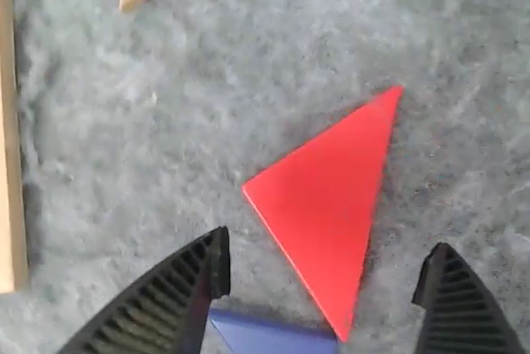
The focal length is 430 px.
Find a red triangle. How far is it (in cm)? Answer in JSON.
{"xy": [315, 198], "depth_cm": 15.8}
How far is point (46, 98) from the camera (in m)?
0.165
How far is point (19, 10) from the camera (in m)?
0.165
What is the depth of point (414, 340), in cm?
16.5
